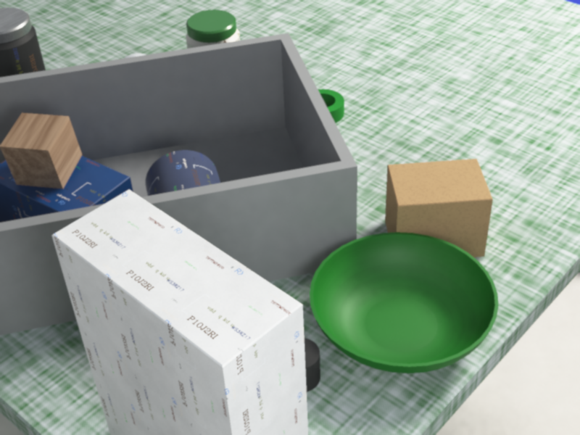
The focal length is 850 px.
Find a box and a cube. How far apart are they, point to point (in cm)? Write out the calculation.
Box: pixel (440, 202), depth ≈ 79.0 cm
Cube: pixel (41, 150), depth ≈ 80.1 cm
Offset across the image ≈ 37.7 cm
Depth offset = 80.1 − 79.0 = 1.1 cm
Total distance = √(offset across the image² + depth offset²) = √(37.7² + 1.1²) = 37.7 cm
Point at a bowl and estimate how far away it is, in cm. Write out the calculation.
Pixel: (404, 301)
Opposite edges: (310, 302), (497, 302)
Apparent size = 497 − 310 = 187 px
Real size ≈ 16.2 cm
Depth = focal length × real size ÷ apparent size = 850 × 16.2 ÷ 187 = 73.6 cm
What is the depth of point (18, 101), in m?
0.92
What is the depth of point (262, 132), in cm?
101.3
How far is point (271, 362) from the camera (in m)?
0.49
